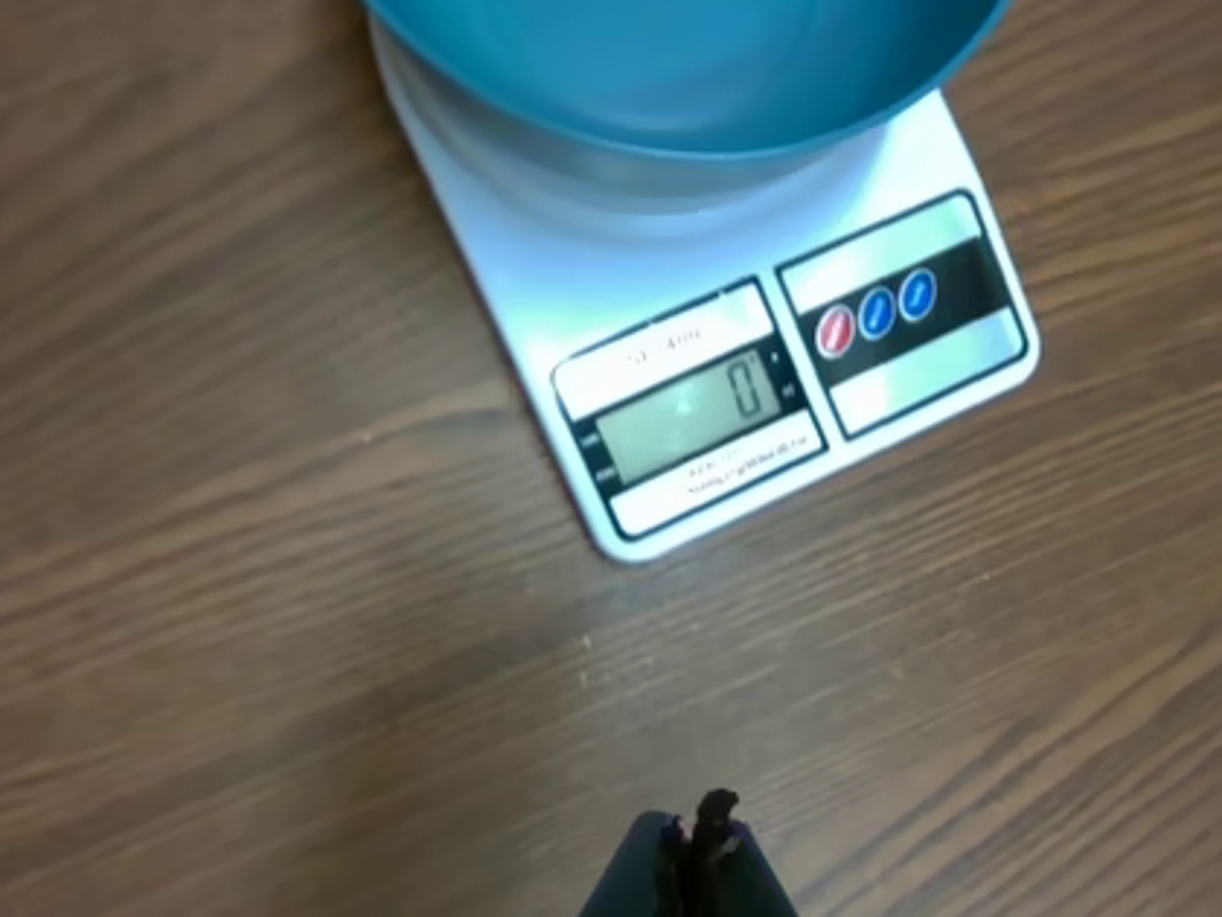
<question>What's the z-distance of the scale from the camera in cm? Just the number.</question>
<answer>27.4</answer>
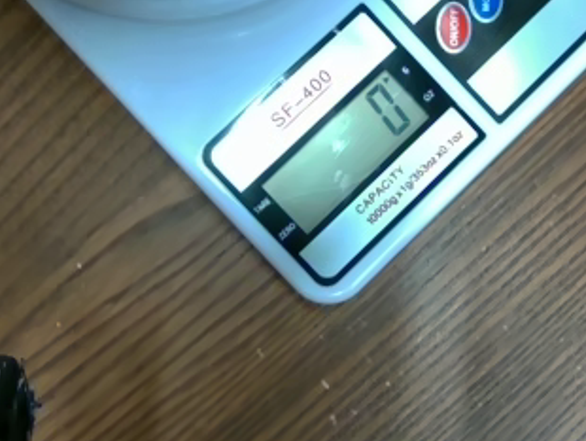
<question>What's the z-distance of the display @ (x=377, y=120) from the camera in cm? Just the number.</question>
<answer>18.4</answer>
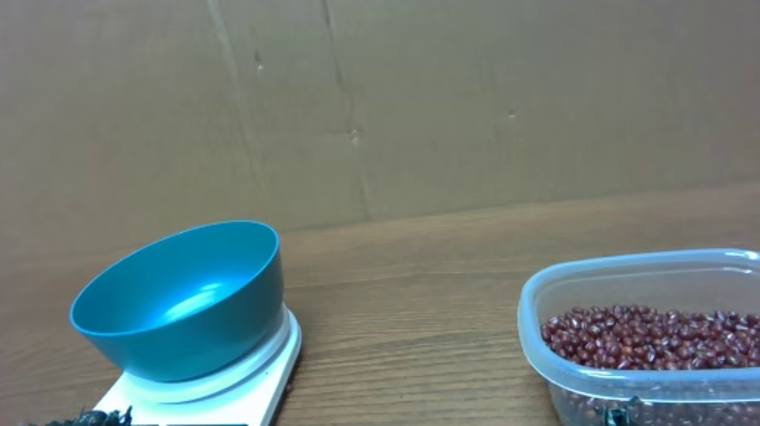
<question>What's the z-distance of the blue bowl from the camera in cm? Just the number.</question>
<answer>31.1</answer>
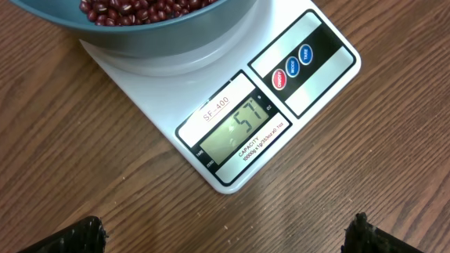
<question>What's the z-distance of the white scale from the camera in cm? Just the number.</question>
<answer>18.3</answer>
